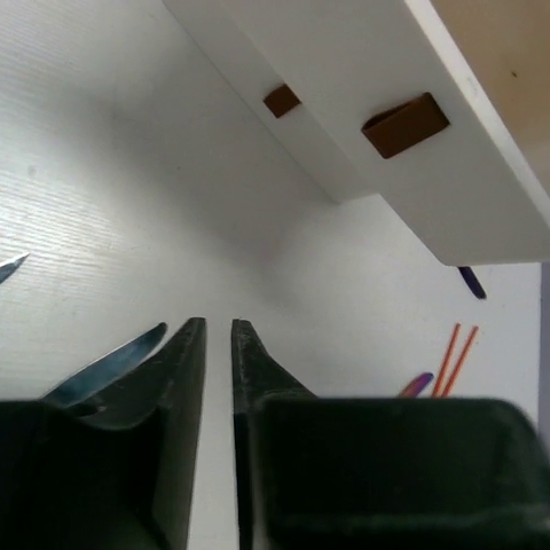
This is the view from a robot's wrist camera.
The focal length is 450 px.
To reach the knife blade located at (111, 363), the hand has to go left.
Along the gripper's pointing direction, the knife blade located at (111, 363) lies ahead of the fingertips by 8 cm.
